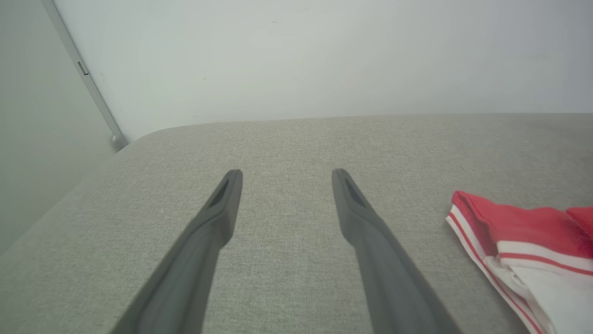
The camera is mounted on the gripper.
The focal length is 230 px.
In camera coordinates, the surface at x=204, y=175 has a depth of 12.0 inches.
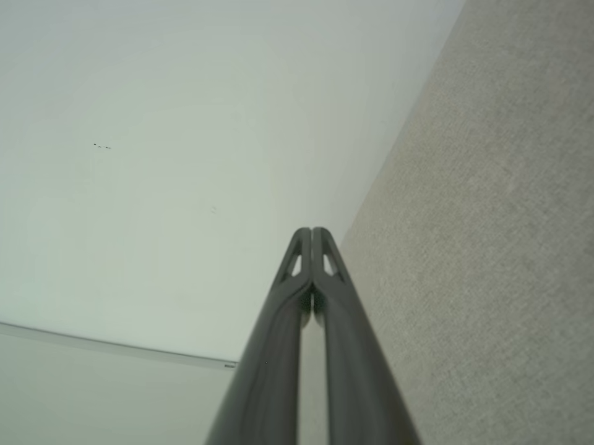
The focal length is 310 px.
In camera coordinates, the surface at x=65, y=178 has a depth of 26.8 inches.
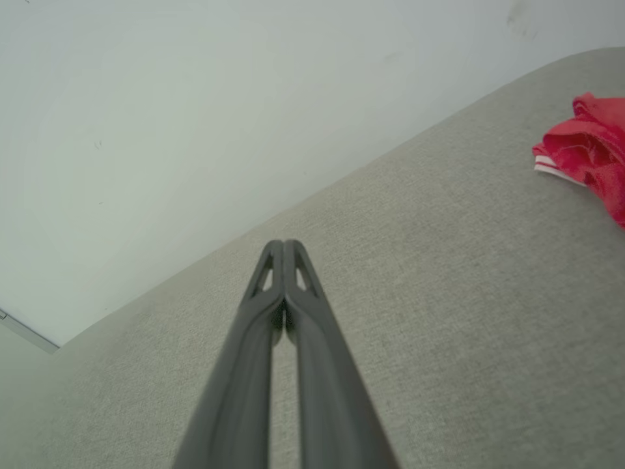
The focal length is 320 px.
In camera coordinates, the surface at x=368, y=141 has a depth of 24.8 inches.
